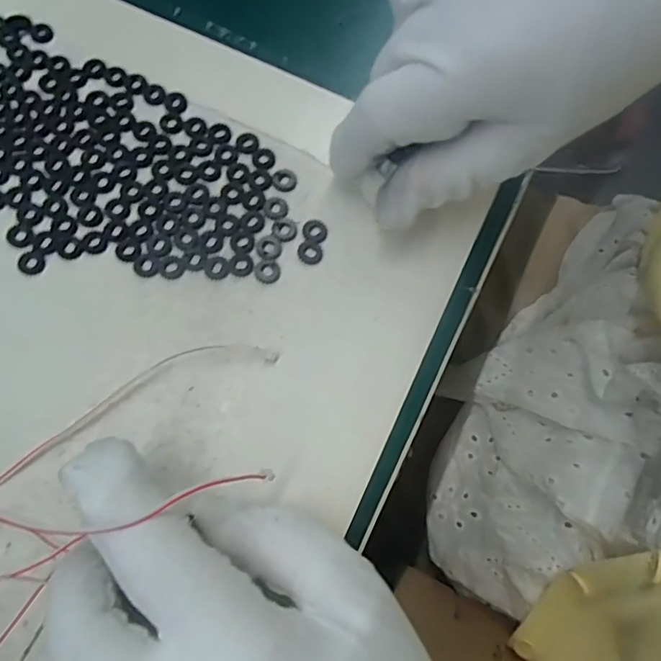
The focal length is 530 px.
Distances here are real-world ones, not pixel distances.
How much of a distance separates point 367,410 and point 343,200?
0.298 feet

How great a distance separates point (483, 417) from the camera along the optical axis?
36.1 cm

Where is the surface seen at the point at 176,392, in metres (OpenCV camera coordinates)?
(-0.060, 0.024, 0.207)

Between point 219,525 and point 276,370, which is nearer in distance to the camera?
point 219,525

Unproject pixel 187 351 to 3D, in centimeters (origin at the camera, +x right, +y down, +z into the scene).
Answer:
(-5.7, 0.8, 21.1)

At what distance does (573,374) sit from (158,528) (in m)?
0.264

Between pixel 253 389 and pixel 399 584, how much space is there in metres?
0.203

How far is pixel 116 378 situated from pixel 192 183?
3.54 inches

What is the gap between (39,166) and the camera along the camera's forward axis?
0.231 metres

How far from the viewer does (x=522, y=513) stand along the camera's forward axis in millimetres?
333

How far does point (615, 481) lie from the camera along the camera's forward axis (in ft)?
0.978

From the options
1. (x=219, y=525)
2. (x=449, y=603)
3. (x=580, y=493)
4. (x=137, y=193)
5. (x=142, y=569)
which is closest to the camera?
(x=142, y=569)

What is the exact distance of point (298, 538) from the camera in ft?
0.561

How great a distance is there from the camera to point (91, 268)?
0.220m

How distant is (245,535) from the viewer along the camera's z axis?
0.171m

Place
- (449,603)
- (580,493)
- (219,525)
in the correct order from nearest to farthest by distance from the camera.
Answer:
(219,525), (580,493), (449,603)

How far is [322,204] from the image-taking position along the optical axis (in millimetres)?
232

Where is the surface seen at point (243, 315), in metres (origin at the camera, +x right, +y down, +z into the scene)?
(-0.035, -0.006, 0.216)

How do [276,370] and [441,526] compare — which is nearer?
[276,370]

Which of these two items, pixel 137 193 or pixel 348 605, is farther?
pixel 137 193

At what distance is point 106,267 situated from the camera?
0.220 m

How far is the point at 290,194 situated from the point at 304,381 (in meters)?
0.083

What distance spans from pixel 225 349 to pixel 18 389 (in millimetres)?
80
